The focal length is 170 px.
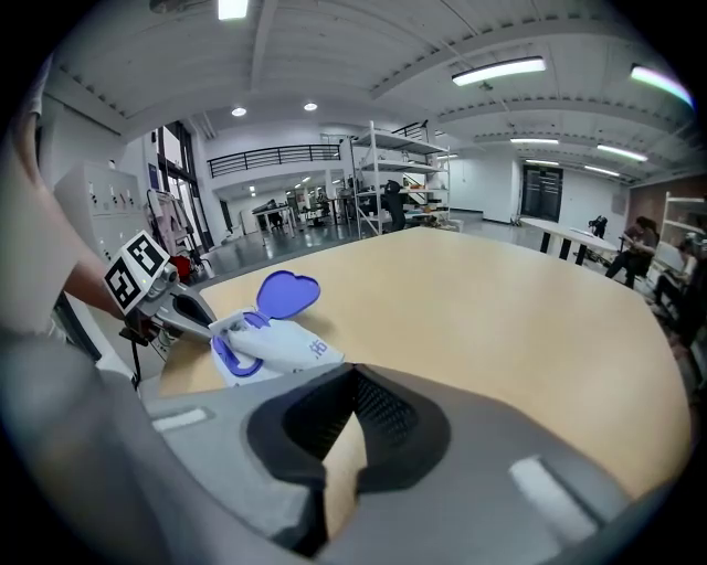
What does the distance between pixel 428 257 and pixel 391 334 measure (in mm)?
319

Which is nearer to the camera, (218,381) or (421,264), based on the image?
(218,381)

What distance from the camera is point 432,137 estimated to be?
8.142ft

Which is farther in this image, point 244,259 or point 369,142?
point 244,259

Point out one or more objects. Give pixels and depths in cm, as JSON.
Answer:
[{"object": "pack", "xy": [276, 343], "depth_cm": 16.5}]

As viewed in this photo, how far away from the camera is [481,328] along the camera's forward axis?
0.20 metres

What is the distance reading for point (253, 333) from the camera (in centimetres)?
16.7

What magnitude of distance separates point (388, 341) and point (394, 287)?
144mm

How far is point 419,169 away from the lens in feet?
8.61

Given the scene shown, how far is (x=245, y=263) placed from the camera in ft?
8.02

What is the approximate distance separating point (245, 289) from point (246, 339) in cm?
29.7

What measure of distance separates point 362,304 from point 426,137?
370.3cm

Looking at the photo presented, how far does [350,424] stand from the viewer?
0.408 ft

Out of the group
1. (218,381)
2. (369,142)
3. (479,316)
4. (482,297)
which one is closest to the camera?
(218,381)

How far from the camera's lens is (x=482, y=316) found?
0.728 feet

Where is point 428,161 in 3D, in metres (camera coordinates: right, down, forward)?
(1.587, -2.616, 2.974)

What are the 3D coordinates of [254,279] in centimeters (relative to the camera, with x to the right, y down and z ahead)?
(-29.7, -0.7, 45.1)

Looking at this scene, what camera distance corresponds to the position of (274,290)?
0.23m
